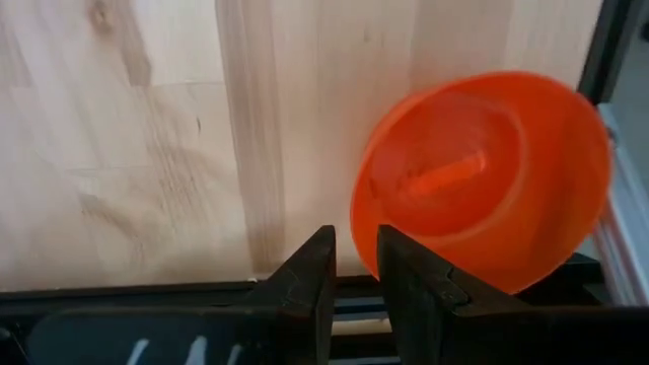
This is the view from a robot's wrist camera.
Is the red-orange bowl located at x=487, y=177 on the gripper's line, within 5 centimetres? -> nope
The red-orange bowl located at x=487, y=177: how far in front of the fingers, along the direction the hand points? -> 9.2 centimetres
